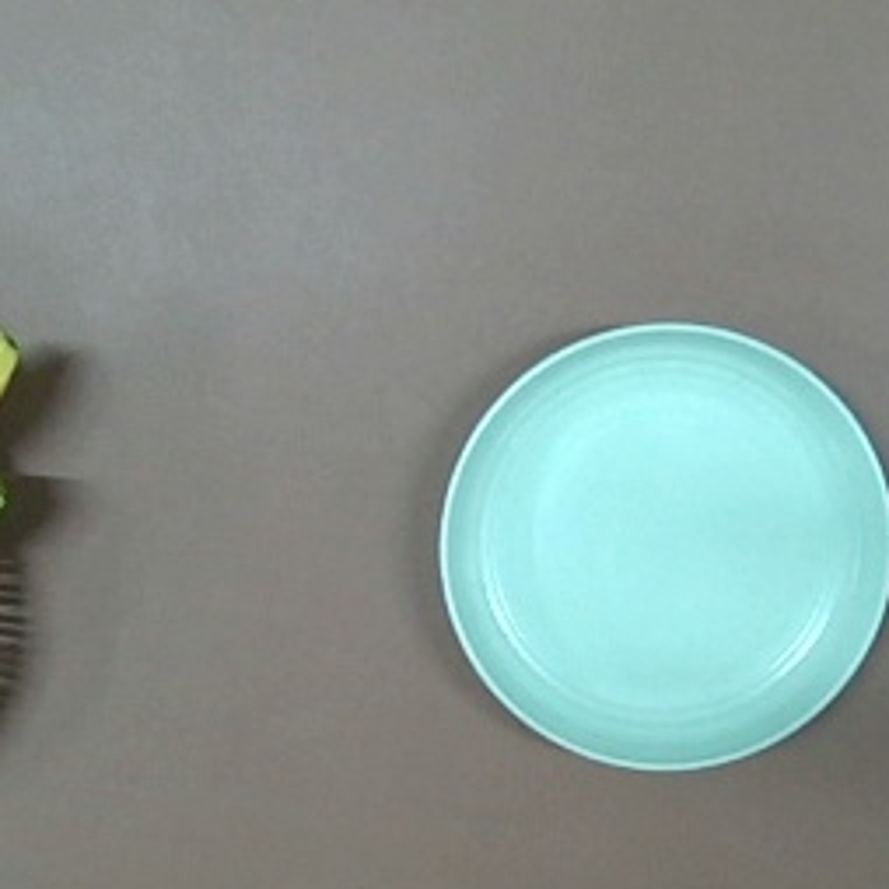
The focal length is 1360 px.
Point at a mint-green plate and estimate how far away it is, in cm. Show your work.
Position in the image: (670, 505)
Opposite edges: (668, 323), (668, 768)
Size in pixels = 768 - 323 = 445 px
Actual size ≈ 19.8 cm
Distance from the camera = focal length × actual size / size in pixels = 1360 × 19.8 / 445 = 60.5 cm
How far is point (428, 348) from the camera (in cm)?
60.9
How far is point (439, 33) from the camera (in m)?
0.590
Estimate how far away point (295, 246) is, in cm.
60.4
